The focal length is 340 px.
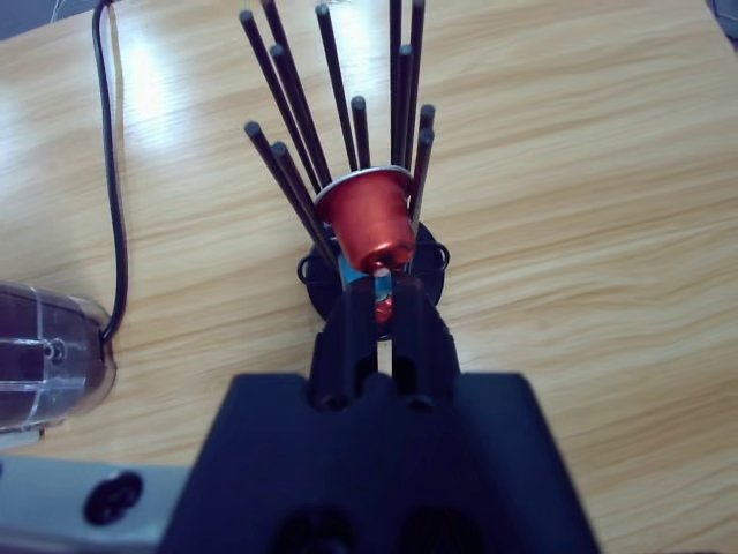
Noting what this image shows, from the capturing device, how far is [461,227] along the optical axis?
0.28m

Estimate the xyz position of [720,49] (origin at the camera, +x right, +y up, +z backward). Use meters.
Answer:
(0.331, 0.237, -0.309)

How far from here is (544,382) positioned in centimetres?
25.8

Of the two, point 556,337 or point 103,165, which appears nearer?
point 556,337

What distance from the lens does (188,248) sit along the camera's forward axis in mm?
284

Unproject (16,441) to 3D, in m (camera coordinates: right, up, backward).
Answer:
(-0.262, -0.107, -0.236)

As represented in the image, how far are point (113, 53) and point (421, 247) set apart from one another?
356 millimetres

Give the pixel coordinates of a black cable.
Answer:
(108,172)

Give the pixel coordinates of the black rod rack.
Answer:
[346,128]

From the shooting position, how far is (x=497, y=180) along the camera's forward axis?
289 millimetres

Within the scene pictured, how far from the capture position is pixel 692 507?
238mm

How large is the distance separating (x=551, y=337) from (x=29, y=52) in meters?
0.57

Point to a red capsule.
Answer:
(369,222)

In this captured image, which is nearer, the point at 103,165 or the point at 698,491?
the point at 698,491

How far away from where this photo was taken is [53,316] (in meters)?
0.23

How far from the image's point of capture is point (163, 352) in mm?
268

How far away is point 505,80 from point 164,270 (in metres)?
0.34

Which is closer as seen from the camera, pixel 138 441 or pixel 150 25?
pixel 138 441

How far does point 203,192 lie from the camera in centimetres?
29.4

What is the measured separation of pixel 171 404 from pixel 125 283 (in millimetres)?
106
